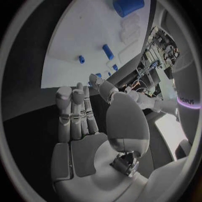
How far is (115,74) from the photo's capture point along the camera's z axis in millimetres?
436

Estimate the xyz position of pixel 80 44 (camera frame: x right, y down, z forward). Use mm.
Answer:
(-44, -104, 101)

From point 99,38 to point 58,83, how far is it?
0.585 ft

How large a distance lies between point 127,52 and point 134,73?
1.29 meters

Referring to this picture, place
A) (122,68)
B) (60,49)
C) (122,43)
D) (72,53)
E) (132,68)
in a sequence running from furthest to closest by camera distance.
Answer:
(132,68) → (122,68) → (122,43) → (72,53) → (60,49)

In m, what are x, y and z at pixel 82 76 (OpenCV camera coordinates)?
(-0.073, -0.084, 0.231)

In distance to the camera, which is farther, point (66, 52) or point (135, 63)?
point (135, 63)

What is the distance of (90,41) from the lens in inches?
4.27

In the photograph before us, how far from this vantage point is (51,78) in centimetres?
13.3

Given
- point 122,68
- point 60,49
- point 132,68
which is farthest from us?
point 132,68

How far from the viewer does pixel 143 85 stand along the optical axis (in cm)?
107.0

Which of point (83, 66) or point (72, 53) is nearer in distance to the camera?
point (72, 53)

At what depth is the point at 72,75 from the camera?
0.19 meters

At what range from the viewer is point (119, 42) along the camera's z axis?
0.506 ft

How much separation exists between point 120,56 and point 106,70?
3.70 inches

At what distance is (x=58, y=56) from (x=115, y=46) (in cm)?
18.5

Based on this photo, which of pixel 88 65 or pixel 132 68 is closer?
pixel 88 65

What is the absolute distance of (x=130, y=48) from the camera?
0.636 ft

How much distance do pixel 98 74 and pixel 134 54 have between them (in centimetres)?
24.2

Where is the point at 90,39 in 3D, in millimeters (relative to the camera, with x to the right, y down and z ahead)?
(-22, -116, 104)

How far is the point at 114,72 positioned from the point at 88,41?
31.0 cm

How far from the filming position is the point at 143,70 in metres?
1.00

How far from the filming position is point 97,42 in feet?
0.40
